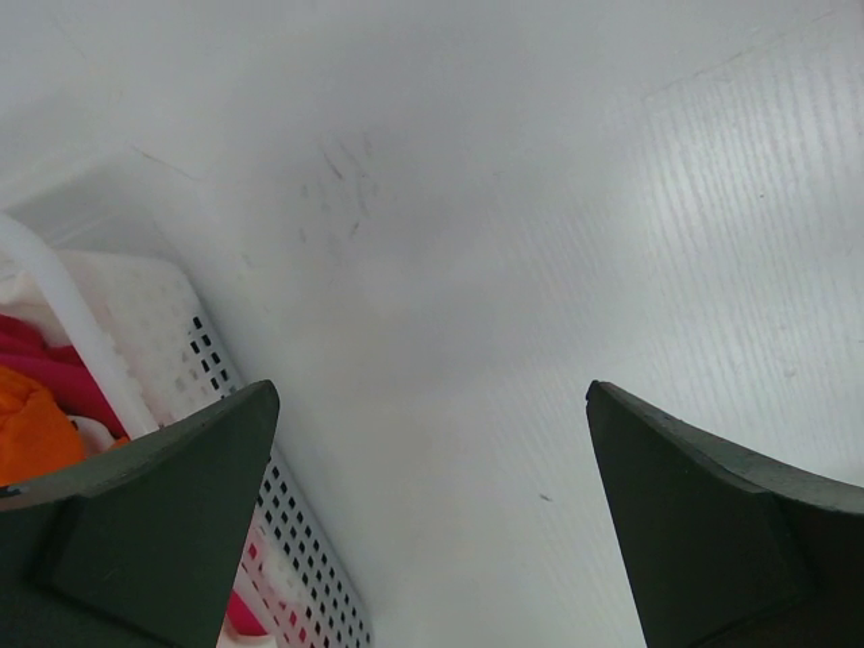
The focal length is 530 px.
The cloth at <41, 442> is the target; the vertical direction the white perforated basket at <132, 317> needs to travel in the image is down.
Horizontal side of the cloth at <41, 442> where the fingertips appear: right
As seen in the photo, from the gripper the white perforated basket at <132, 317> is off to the left.
